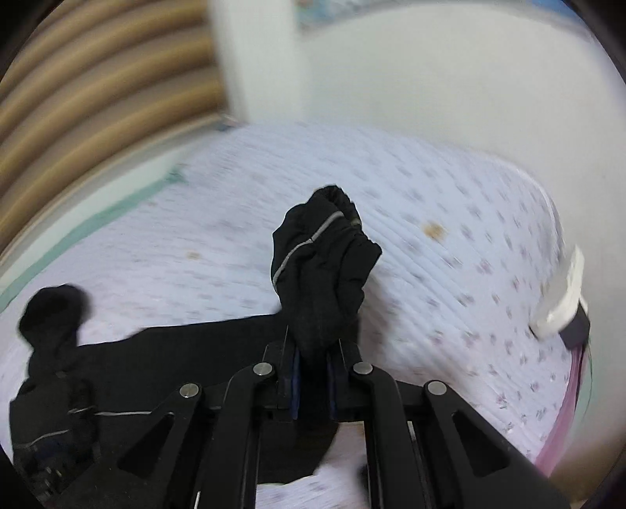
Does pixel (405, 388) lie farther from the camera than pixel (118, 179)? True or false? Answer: False.
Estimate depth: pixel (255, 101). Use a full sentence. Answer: In camera coordinates, pixel (255, 101) has a depth of 76.3 centimeters.
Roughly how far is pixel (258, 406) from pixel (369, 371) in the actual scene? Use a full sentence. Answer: distance from pixel (258, 406) to pixel (369, 371) is roughly 3.9 centimeters
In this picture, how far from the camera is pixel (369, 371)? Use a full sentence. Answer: The z-distance from the camera to pixel (369, 371) is 7.6 centimeters.
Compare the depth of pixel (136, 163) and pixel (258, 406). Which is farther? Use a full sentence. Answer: Comparing how far pixel (136, 163) and pixel (258, 406) are from the camera, the farther is pixel (136, 163).
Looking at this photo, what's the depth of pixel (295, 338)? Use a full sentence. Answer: Along the camera's viewing axis, pixel (295, 338) is 9.8 centimeters out.
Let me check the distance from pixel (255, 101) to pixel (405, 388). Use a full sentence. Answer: Pixel (255, 101) and pixel (405, 388) are 98.9 centimeters apart.
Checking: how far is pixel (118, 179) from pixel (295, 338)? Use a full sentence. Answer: The actual distance between pixel (118, 179) and pixel (295, 338) is close to 102.1 centimeters.
